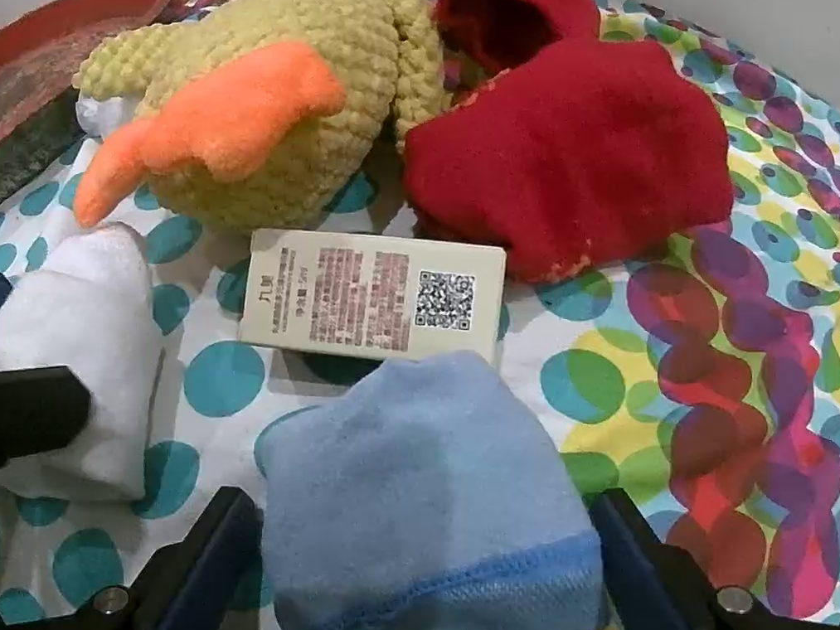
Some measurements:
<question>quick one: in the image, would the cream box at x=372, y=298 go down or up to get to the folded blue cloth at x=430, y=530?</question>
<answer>down</answer>
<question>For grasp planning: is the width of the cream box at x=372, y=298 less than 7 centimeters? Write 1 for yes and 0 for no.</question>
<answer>1</answer>
